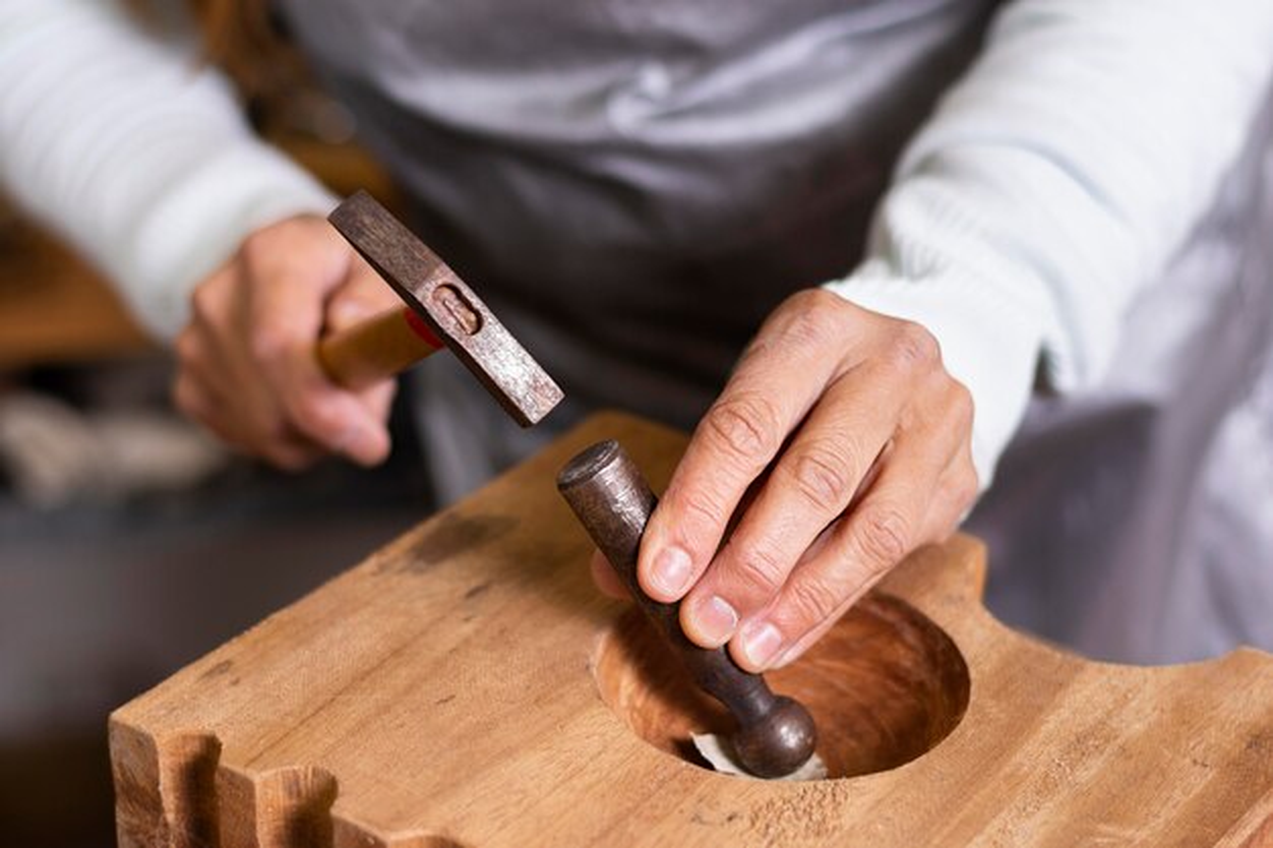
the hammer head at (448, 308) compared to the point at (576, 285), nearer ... The hammer head at (448, 308)
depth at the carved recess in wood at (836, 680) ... 92 cm
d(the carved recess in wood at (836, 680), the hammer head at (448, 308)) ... 21 cm
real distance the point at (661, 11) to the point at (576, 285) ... 14 cm
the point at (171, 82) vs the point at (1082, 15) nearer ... The point at (1082, 15)
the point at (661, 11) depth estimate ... 106 cm
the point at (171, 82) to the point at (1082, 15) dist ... 44 cm
